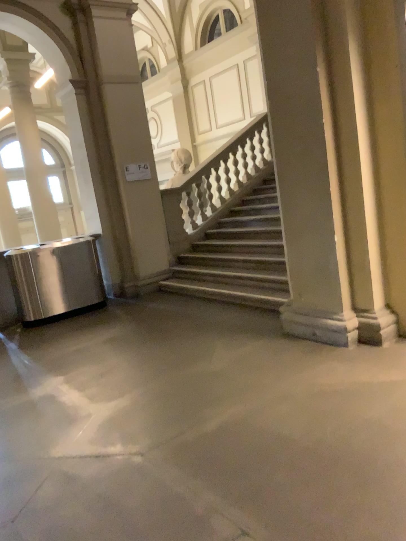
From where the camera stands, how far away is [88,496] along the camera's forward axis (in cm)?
225

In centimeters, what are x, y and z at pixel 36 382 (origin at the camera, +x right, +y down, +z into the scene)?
(-143, 97, 387)

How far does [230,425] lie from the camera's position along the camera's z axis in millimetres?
2719

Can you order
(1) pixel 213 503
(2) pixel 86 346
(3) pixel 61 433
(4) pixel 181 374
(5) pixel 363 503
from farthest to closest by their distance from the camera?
(2) pixel 86 346
(4) pixel 181 374
(3) pixel 61 433
(1) pixel 213 503
(5) pixel 363 503

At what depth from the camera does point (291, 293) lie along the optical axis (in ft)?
13.6

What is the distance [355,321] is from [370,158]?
129 centimetres

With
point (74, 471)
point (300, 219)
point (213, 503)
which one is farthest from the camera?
point (300, 219)

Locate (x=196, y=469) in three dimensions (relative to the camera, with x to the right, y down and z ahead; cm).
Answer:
(-4, 103, 233)

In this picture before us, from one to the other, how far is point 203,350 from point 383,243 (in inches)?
69.5

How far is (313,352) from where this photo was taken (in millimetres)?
3648

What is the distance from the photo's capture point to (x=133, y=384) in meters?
3.54

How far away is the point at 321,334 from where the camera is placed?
3828 mm

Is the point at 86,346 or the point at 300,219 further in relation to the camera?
the point at 86,346

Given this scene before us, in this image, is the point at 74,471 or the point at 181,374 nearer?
the point at 74,471

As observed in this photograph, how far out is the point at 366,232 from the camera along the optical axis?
3.56 metres

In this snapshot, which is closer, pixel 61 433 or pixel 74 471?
pixel 74 471

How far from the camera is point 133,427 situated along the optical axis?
2881mm

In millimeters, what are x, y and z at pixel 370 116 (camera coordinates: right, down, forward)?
(1275, -1172, 3475)

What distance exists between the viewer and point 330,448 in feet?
7.70

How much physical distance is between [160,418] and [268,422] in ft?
2.33

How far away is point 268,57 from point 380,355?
2535 mm

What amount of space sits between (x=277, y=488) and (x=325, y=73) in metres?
2.90

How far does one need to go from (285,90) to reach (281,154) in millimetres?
498
